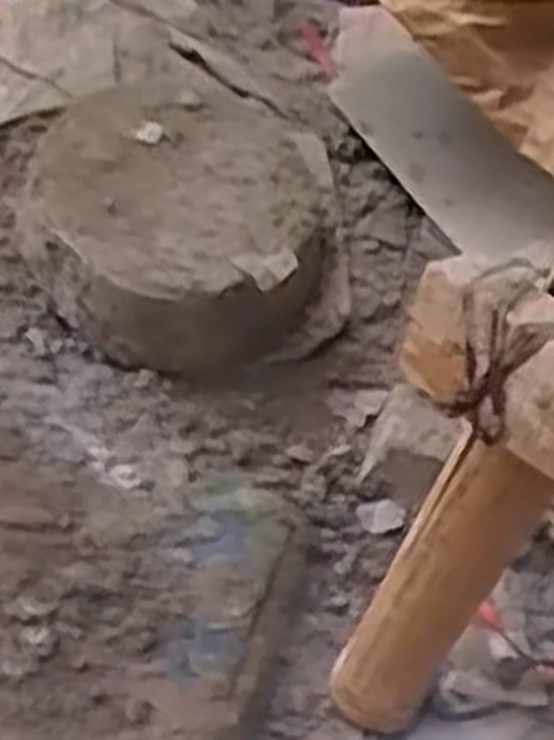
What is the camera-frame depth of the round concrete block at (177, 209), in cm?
86.3
